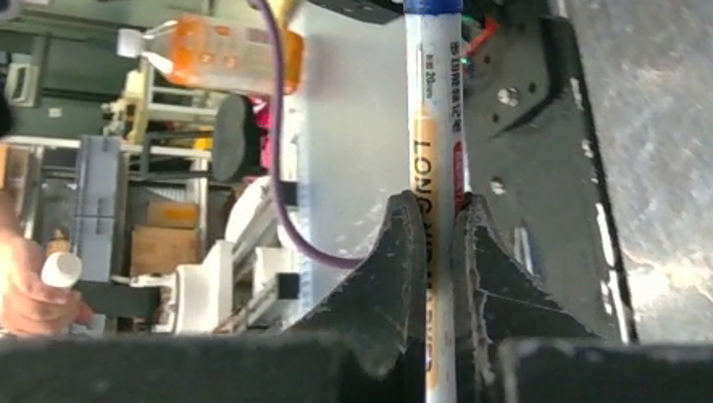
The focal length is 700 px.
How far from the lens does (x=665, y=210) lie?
28.6 cm

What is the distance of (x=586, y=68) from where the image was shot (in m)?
0.342

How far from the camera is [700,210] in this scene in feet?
0.879

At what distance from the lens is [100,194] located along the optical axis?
3.624 metres

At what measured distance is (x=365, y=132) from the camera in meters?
0.634

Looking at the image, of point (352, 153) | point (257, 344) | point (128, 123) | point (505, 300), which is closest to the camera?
point (257, 344)

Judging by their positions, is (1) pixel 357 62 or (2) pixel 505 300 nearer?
(2) pixel 505 300

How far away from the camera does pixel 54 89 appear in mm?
3977

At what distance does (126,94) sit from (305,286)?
11.870 ft

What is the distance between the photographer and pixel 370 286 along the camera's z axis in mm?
96

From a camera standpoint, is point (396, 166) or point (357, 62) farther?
point (357, 62)

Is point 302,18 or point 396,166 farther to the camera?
point 302,18

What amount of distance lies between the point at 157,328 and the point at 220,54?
1.521 ft

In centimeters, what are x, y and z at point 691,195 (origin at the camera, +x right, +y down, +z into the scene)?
(13.8, -0.2, 27.3)

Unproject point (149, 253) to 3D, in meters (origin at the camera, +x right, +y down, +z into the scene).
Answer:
(-1.019, 0.250, 3.709)

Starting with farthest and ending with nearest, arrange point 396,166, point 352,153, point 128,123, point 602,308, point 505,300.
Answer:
point 128,123, point 352,153, point 396,166, point 602,308, point 505,300

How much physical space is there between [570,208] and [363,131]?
318 millimetres

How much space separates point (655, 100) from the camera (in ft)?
0.961

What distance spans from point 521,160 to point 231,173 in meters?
2.149

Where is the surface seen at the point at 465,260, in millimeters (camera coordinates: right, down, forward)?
(17, 9, 106)

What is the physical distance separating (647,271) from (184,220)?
3.690m

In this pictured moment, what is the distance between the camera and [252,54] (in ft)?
2.598

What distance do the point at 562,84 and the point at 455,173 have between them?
23.8cm
